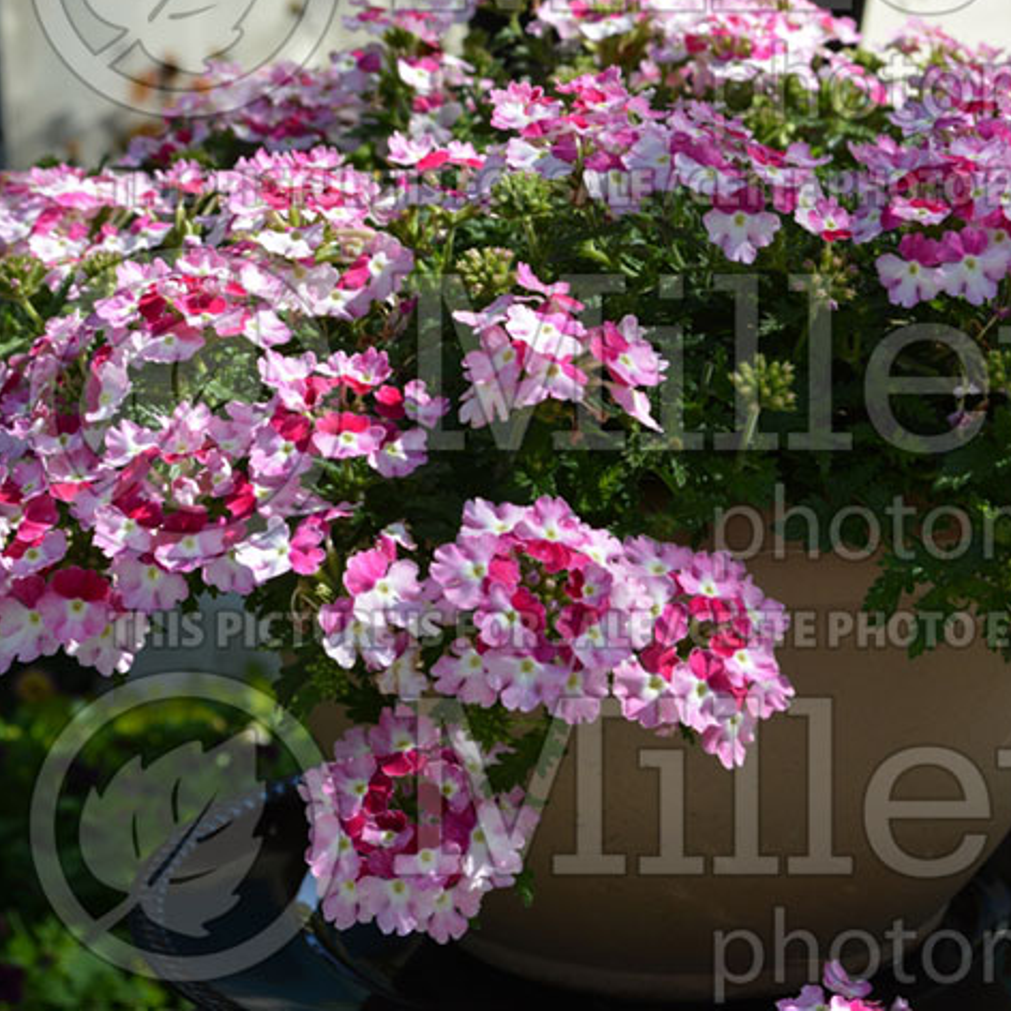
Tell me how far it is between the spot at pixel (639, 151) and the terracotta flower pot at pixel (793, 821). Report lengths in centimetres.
Estimated: 24.9 cm.
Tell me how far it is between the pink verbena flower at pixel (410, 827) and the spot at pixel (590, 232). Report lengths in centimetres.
Estimated: 23.0 cm.
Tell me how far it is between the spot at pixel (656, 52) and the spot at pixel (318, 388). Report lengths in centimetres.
Estimated: 29.4 cm.
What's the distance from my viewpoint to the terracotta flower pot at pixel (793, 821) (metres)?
The terracotta flower pot at pixel (793, 821) sits about 1.008 m away.
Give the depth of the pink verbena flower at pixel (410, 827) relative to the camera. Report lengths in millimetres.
The camera is 915 mm from the pink verbena flower at pixel (410, 827).
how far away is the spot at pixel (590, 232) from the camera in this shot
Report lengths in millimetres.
Depth: 1007 mm.
